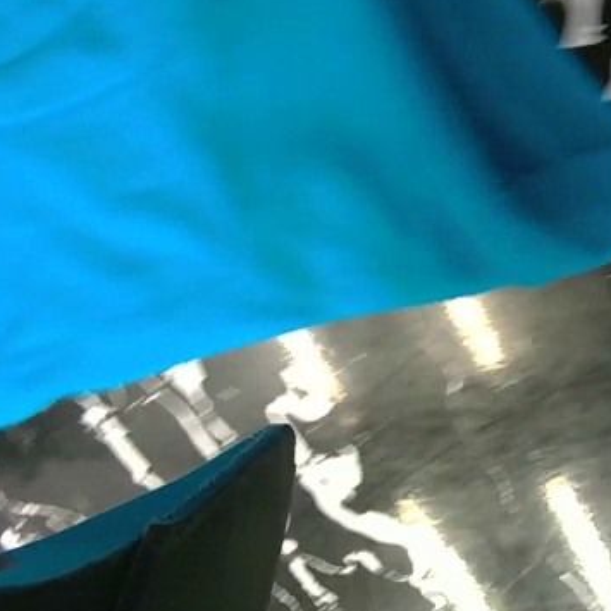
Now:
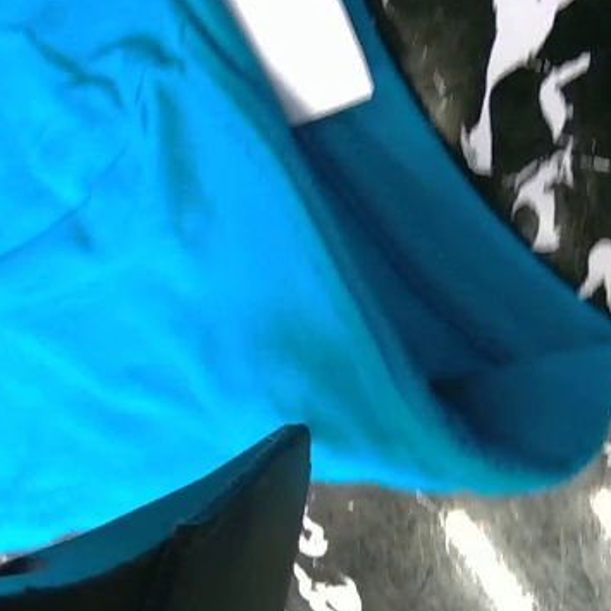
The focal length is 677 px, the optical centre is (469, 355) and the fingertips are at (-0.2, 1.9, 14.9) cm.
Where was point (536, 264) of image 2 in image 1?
[564, 65]
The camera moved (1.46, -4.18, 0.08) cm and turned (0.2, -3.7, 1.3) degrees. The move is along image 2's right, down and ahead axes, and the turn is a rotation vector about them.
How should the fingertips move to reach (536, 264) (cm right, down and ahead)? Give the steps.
In image 1: (564, 65)
Lens distortion: small
Corrected for the turn = (564, 65) rotated by (-0.2, 3.7, -1.3) degrees = (602, 62)
Shift in y = 62 - 264 = -202 px
Pixels from centre = 62 - 355 = -293 px
Depth = (focal length × move down - pixels from centre × move ahead) / shift = (677 × (-4.18) - (-293) × 0.08) / (-202) = (-2829.86 - (-23.44)) / (-202) = -2806.42 / (-202) = 13.9 cm
Right of the camera = (x - centre x) × depth / focal length = (536 - 469) × 13.9 / 677 = 1.4 cm
Down from the camera = (y - centre y) × depth / focal length = (264 - 355) × 13.9 / 677 = -1.9 cm
From the fingertips = (right, down, depth) - fingertips = (1.4, -1.9, 13.9) - (-0.2, 1.9, 14.9) = (1.6, -3.8, -1.0) cm
If I closed now, would that point be between the fingertips? no
